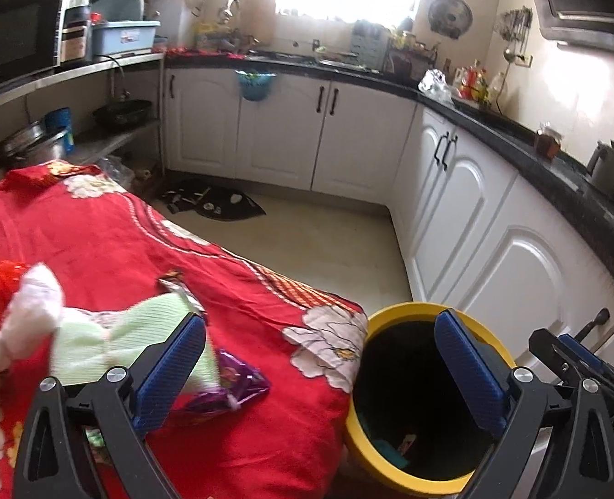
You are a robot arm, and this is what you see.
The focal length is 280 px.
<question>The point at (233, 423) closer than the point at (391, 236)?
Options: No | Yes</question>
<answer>Yes</answer>
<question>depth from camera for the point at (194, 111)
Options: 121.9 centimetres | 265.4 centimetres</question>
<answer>121.9 centimetres</answer>
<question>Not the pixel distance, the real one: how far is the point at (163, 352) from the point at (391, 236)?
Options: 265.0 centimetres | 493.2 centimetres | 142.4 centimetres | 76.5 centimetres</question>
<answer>142.4 centimetres</answer>
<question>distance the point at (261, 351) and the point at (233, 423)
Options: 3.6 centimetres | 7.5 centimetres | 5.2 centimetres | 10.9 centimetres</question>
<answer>7.5 centimetres</answer>
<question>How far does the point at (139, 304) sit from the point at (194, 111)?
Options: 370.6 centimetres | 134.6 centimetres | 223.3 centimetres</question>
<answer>134.6 centimetres</answer>
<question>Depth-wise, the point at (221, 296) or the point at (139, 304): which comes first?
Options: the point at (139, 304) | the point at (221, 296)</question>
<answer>the point at (139, 304)</answer>
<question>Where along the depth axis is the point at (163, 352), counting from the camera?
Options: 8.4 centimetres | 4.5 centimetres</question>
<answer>8.4 centimetres</answer>
